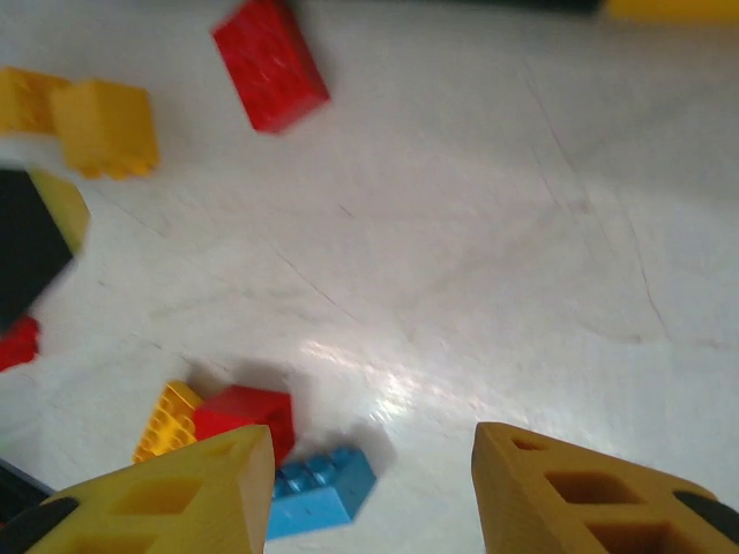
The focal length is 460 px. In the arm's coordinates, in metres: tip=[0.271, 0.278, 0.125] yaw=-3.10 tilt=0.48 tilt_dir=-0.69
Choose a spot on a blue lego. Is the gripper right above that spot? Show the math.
Blue lego: pixel (319, 493)
Spot straight below the gripper: (463, 323)
Offset right in the image ≈ -0.058 m
Offset up in the image ≈ -0.077 m
Image right, in the arm's axes = (cos(yaw), sin(yaw)) = (cos(-3.10), sin(-3.10)) = (-0.999, -0.042)
Image up, in the arm's axes = (-sin(yaw), cos(yaw)) = (0.042, -0.999)
Move = offset right · image right + offset up · image up = -0.058 · (-0.999, -0.042) + (-0.077) · (0.042, -0.999) = (0.055, 0.079) m
Goal = tip + move = (0.271, 0.278) + (0.055, 0.079) = (0.326, 0.357) m
Distance to move = √(0.055² + 0.079²) = 0.096 m
Lined up (within 0.02 m)? 0.096 ≥ 0.02, so no
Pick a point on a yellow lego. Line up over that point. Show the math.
Yellow lego: pixel (104, 124)
Spot straight below the gripper: (463, 323)
Offset right in the image ≈ -0.163 m
Offset up in the image ≈ 0.092 m
Image right, in the arm's axes = (cos(yaw), sin(yaw)) = (cos(-3.10), sin(-3.10)) = (-0.999, -0.042)
Image up, in the arm's axes = (-sin(yaw), cos(yaw)) = (0.042, -0.999)
Move = offset right · image right + offset up · image up = -0.163 · (-0.999, -0.042) + 0.092 · (0.042, -0.999) = (0.167, -0.085) m
Goal = tip + move = (0.271, 0.278) + (0.167, -0.085) = (0.438, 0.193) m
Distance to move = √(0.167² + (-0.085)²) = 0.187 m
Lined up already (within 0.02 m)? 0.187 ≥ 0.02, so no
